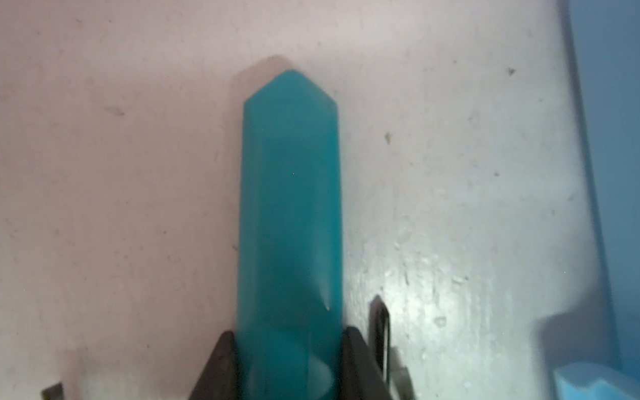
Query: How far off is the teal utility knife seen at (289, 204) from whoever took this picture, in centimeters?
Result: 8.1 centimeters, roughly.
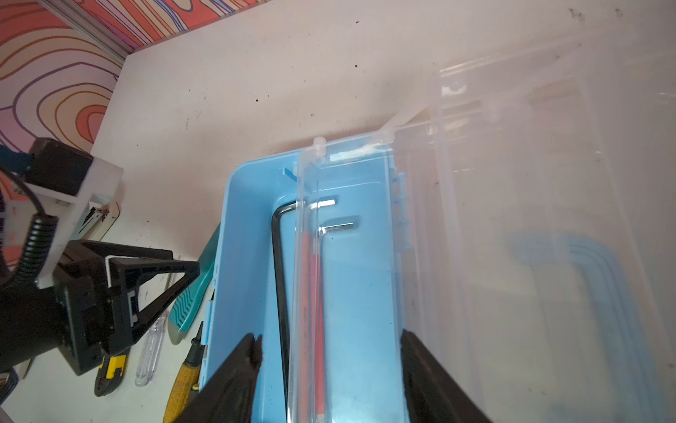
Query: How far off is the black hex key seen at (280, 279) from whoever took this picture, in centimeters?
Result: 25.3 centimeters, roughly.
